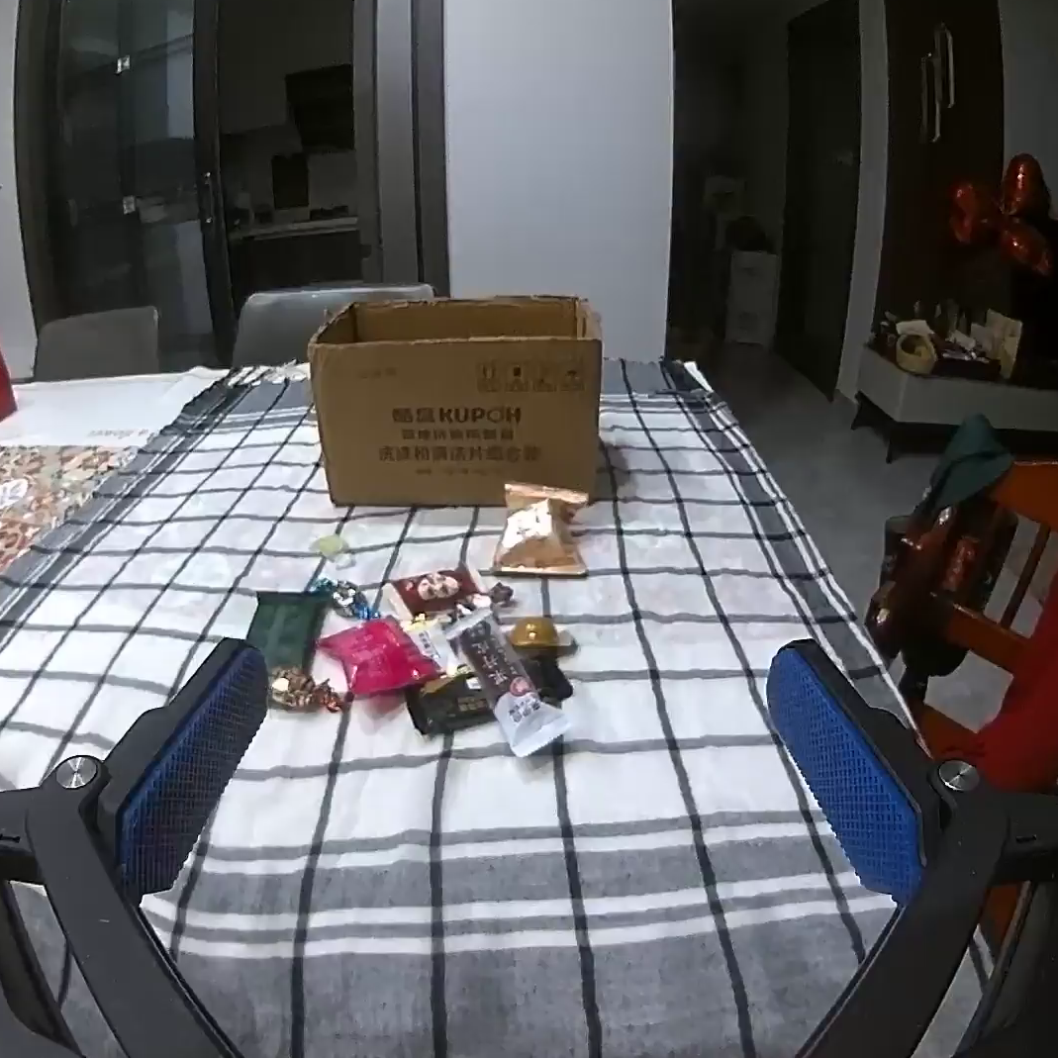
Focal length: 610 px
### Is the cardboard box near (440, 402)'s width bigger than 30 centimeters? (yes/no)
no

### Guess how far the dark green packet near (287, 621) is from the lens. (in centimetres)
37.0

